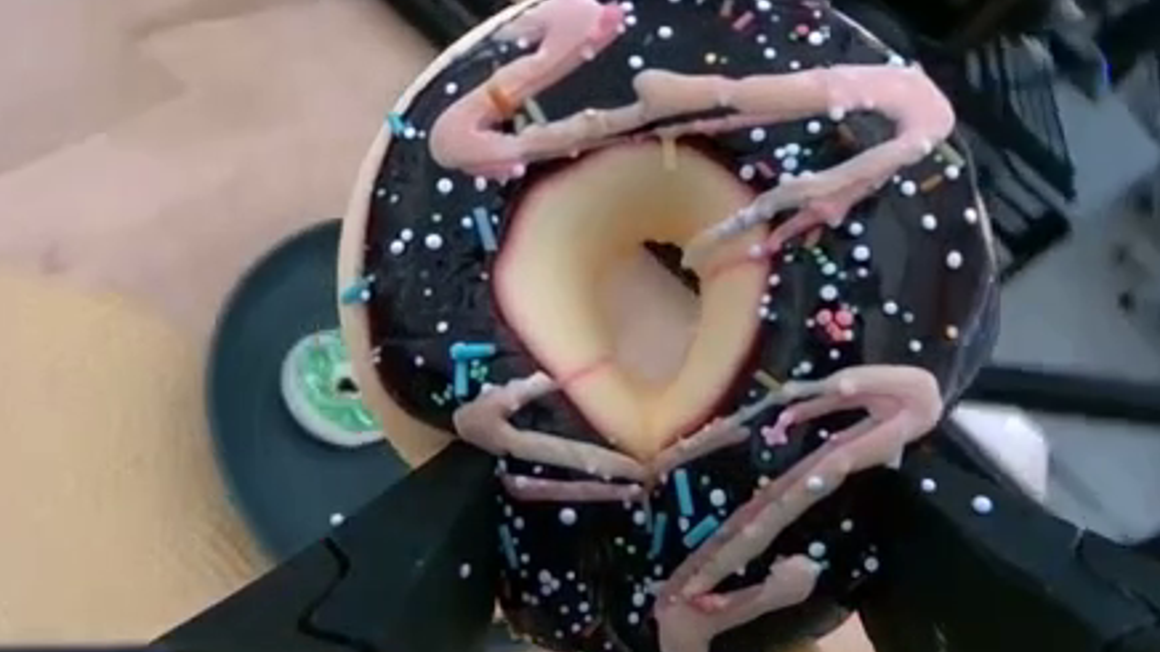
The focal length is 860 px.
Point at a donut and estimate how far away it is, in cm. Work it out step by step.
Position in the image: (671, 118)
Endpoints: (505, 15), (867, 579)
Span in the image = √((867 - 505)² + (579 - 15)²) = 670 px
Actual span ≈ 7.4 cm
Distance from the camera = focal length · actual span / span in the image = 860 · 7.4 / 670 = 9.5 cm
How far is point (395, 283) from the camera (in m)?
0.098
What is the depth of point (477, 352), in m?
0.094
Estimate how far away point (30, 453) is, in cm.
28.1
